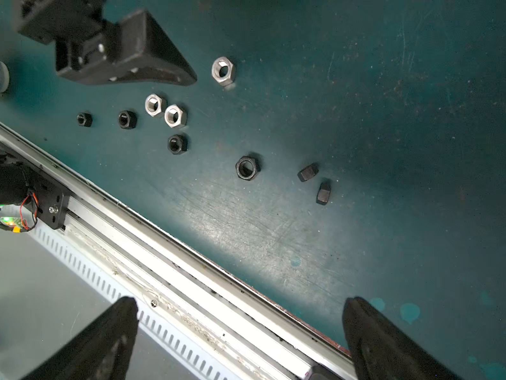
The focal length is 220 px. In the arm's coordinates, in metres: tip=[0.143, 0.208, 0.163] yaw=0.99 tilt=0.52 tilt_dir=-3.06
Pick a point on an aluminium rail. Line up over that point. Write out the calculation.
Aluminium rail: at (188, 254)
Going straight down, the gripper lands at: (282, 230)
Gap right in the image ≈ -0.119 m
Gap up in the image ≈ -0.040 m
Image right, in the arm's axes = (cos(yaw), sin(yaw)) = (cos(0.99), sin(0.99)) = (0.549, 0.836)
Image up, in the arm's axes = (-sin(yaw), cos(yaw)) = (-0.836, 0.549)
Move = gap right · image right + gap up · image up = -0.119 · (0.549, 0.836) + (-0.040) · (-0.836, 0.549) = (-0.032, -0.121) m
Target = tip + move = (0.143, 0.208) + (-0.032, -0.121) = (0.111, 0.087) m
Length of the move = √((-0.032)² + (-0.121)²) = 0.125 m
Lined up already (within 0.02 m)? 0.125 ≥ 0.02, so no
